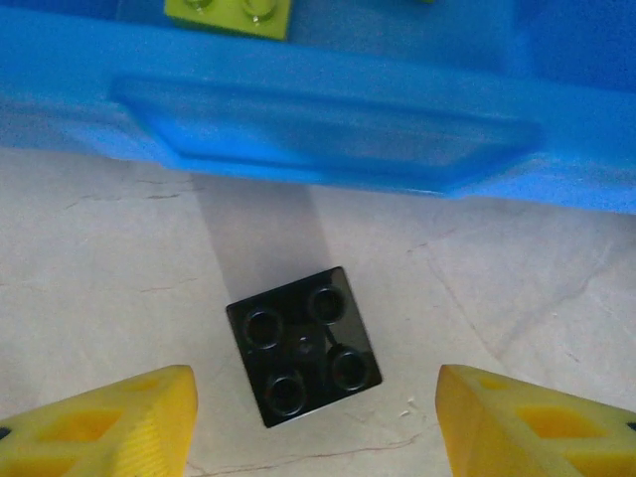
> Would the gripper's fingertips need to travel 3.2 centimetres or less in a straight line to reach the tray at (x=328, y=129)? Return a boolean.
false
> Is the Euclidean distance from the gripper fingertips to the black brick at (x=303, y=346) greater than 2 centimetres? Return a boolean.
false
